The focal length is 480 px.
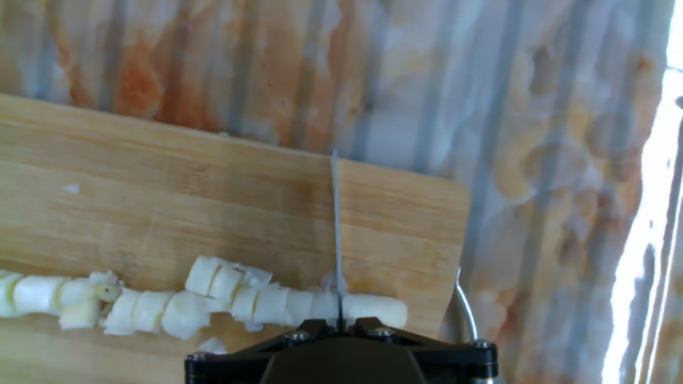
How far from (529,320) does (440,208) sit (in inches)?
3.91

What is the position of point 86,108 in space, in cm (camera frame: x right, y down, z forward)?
(-16.2, -5.7, 30.4)

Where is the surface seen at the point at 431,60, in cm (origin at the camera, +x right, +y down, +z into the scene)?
(5.4, -8.7, 30.3)

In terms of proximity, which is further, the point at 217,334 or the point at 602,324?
the point at 602,324

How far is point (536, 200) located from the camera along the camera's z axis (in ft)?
1.017

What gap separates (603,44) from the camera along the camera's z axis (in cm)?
30.3

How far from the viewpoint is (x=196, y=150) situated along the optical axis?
0.949ft

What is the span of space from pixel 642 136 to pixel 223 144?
26.3 centimetres

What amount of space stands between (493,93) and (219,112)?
0.173 meters

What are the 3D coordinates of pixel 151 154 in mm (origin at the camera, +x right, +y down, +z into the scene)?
(-116, -27, 289)

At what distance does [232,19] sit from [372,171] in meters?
0.129

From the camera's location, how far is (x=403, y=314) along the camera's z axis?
0.955ft

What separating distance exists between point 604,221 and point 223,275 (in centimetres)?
24.1

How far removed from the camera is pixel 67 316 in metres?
0.280

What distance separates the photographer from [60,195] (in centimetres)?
29.0

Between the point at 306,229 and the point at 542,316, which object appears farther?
the point at 542,316

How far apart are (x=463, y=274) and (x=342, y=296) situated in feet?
0.271

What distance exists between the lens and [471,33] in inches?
11.88

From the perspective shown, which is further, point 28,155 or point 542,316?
point 542,316

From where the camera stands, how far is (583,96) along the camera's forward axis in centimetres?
30.5

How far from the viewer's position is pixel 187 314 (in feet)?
0.914
